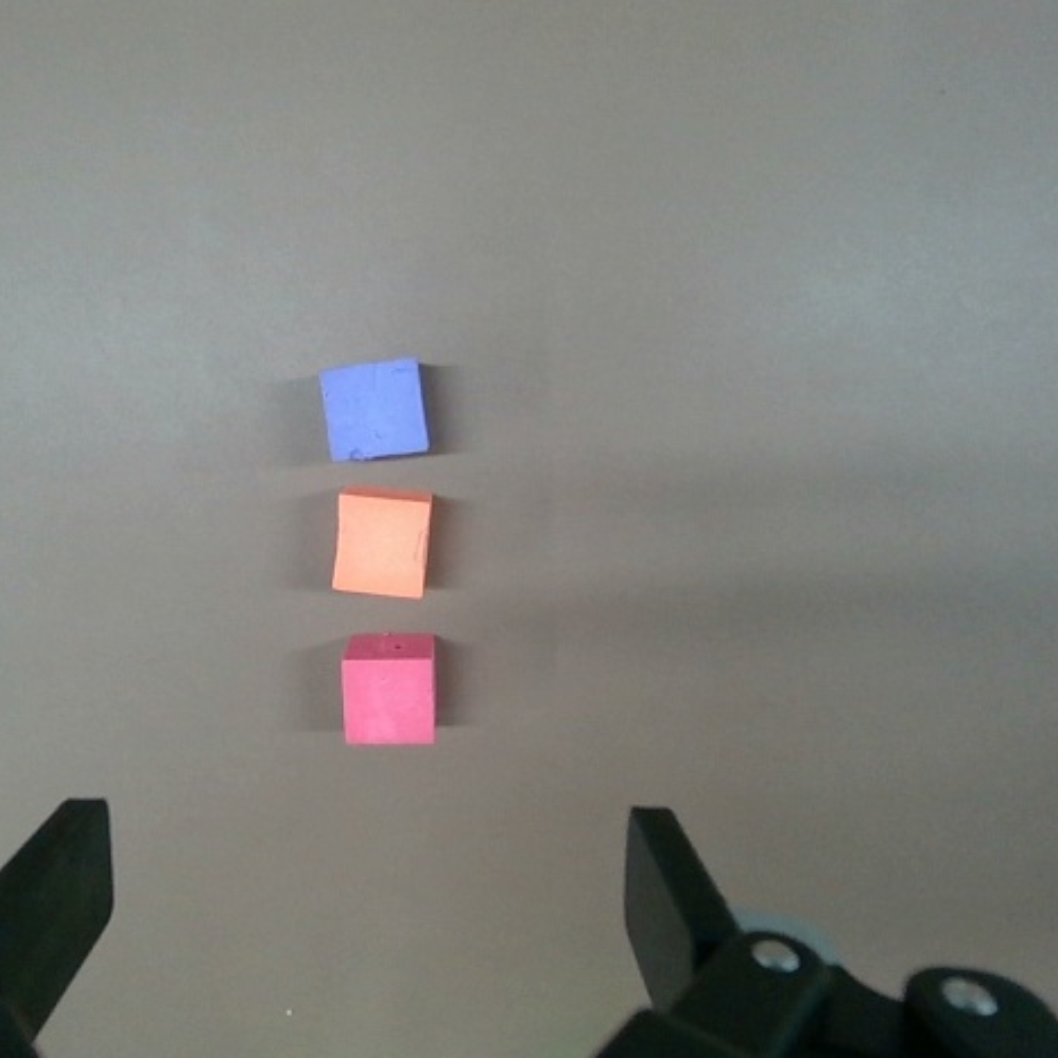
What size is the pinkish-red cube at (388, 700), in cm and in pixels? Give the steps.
True size ~ 7.6 cm
Edges: (388, 634), (388, 742)
Apparent size = 742 - 634 = 108 px
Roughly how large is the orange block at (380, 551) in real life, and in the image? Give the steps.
True size ~ 6.8 cm
Edges: (377, 592), (387, 489)
Apparent size = sqrt((387 - 377)**2 + (592 - 489)**2) = 103 px
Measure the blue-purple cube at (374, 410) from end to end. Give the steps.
True size ~ 6.1 cm
Edges: (325, 417), (421, 404)
Apparent size = sqrt((421 - 325)**2 + (417 - 404)**2) = 97 px
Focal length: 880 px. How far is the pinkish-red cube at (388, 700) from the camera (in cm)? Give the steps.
Distance = focal length * true size / apparent size = 880 * 7.6 / 108 = 61.9 cm
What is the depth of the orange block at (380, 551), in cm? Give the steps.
Distance = focal length * true size / apparent size = 880 * 6.8 / 103 = 58.1 cm
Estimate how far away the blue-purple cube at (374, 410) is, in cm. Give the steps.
Distance = focal length * true size / apparent size = 880 * 6.1 / 97 = 55.3 cm
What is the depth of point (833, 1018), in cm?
9.9
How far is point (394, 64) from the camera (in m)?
0.580
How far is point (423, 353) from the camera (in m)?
0.607
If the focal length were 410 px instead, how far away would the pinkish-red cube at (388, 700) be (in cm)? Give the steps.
Distance = focal length * true size / apparent size = 410 * 7.6 / 108 = 28.9 cm
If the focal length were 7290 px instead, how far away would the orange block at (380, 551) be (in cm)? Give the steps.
Distance = focal length * true size / apparent size = 7290 * 6.8 / 103 = 481.3 cm
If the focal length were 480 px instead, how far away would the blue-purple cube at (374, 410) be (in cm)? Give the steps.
Distance = focal length * true size / apparent size = 480 * 6.1 / 97 = 30.2 cm
